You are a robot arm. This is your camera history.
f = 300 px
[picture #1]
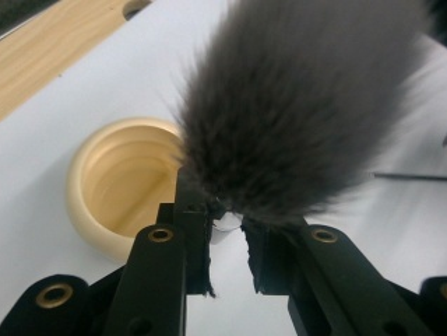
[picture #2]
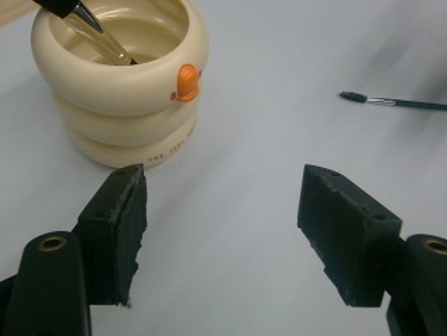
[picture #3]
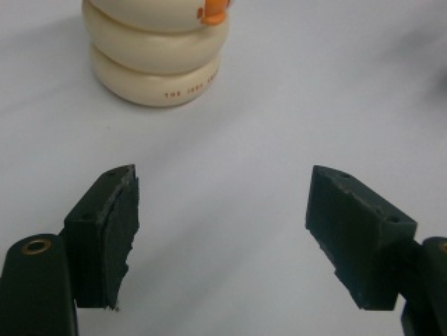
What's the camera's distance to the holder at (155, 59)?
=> 186 millimeters.
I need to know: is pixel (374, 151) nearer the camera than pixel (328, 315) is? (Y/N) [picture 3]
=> N.
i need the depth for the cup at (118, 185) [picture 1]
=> I'd estimate 264 millimeters.
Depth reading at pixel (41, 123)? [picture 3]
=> It's 202 millimeters away.
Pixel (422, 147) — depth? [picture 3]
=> About 276 millimeters from the camera.
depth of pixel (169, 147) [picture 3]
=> Approximately 217 millimeters.
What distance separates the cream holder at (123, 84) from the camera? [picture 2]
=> Around 150 millimeters.
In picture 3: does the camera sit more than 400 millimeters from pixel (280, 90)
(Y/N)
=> N.
